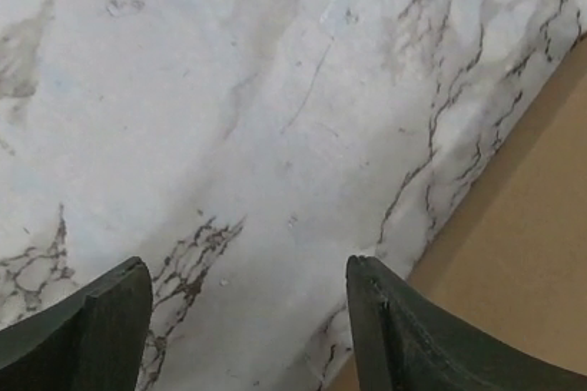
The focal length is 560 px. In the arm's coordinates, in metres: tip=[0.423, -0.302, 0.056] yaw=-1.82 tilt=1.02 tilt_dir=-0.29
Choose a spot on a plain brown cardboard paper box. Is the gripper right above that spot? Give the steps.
Plain brown cardboard paper box: pixel (583, 252)
Where the gripper would land: (247, 271)
Error right in the picture ~ 0.095 m
Error up in the picture ~ 0.005 m
Picture right, in the arm's axes = (cos(yaw), sin(yaw)) = (cos(-1.82), sin(-1.82)) = (-0.247, -0.969)
Picture up, in the arm's axes = (-sin(yaw), cos(yaw)) = (0.969, -0.247)
Move = error right * picture right + error up * picture up = 0.095 * (-0.247, -0.969) + 0.005 * (0.969, -0.247) = (-0.019, -0.093) m
Goal = tip + move = (0.423, -0.302) + (-0.019, -0.093) = (0.404, -0.395) m
Length of the move = sqrt((-0.019)**2 + (-0.093)**2) = 0.095 m
Lined up (within 0.02 m)? 0.095 >= 0.02, so no
